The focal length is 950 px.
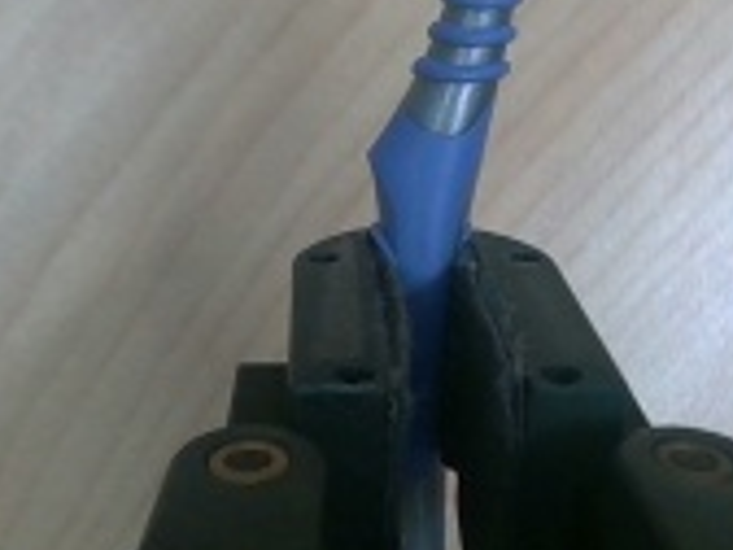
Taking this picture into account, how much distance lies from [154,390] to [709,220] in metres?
0.093

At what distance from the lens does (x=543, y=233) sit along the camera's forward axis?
0.501ft

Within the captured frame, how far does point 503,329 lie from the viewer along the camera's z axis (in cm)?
8.7

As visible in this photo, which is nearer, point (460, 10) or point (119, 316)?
point (460, 10)

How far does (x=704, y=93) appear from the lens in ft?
0.499

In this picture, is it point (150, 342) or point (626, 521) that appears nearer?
point (626, 521)

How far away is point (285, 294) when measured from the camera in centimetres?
15.3

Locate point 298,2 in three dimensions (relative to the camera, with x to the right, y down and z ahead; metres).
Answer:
(-0.011, -0.044, 0.151)

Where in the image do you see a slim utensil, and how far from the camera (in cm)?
(451, 128), 9.3 cm

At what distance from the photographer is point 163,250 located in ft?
0.500

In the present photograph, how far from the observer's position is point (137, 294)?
15.3 centimetres

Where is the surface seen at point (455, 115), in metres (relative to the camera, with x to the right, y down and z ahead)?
(0.009, -0.015, 0.093)

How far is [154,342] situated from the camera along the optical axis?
6.02 inches

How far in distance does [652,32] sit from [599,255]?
0.036 m

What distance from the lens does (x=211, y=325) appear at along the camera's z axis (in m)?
0.153

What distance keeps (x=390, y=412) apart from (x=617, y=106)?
0.091 meters

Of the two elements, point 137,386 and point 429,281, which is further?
point 137,386

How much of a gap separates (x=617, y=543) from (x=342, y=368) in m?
0.026
